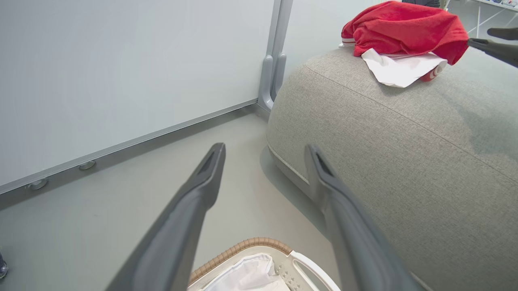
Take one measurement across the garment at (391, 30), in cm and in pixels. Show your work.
Actual size ≈ 21.9 cm
Opposite edges: (344, 26), (468, 37)
Apparent size = sqrt((468 - 344)^2 + (37 - 26)^2) = 124 px
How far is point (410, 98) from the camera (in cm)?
29.7
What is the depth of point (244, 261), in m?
0.297
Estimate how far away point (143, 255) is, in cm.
5.1
